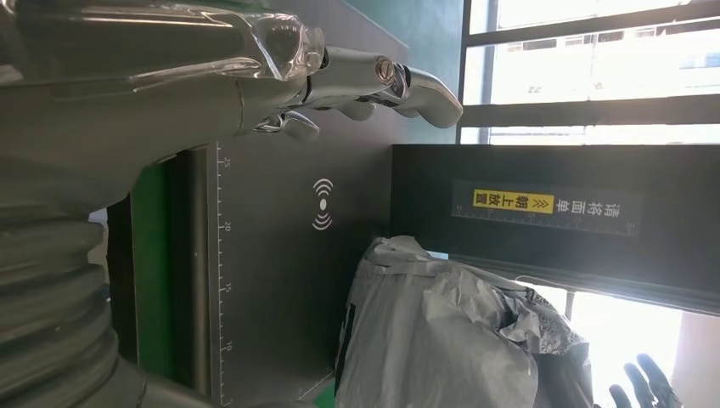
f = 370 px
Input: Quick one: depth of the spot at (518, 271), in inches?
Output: Roughly 15 in
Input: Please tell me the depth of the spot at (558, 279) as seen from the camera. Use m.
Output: Roughly 0.37 m
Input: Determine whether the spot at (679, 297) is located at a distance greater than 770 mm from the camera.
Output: No
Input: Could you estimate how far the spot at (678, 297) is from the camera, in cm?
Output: Roughly 32 cm
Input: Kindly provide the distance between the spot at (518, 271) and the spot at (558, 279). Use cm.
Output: Roughly 4 cm
